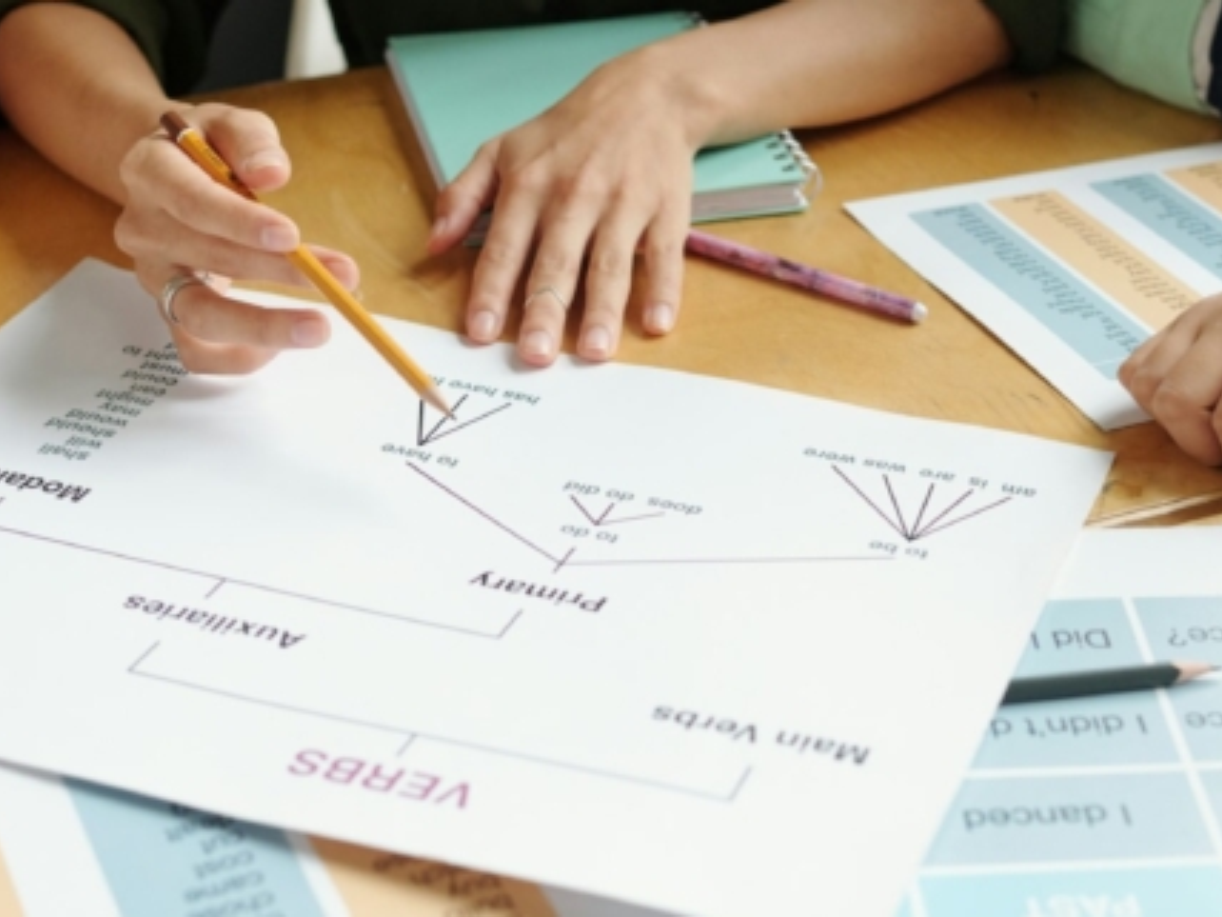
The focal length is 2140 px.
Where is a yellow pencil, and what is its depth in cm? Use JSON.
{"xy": [312, 267], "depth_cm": 68.6}
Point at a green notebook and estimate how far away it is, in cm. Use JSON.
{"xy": [543, 75], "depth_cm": 89.9}
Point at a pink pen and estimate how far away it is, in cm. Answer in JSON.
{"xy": [806, 278], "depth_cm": 78.0}
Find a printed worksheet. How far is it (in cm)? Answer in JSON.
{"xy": [1152, 249], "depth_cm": 80.4}
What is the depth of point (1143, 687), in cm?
58.5
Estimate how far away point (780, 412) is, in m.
0.702
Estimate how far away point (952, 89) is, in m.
0.944
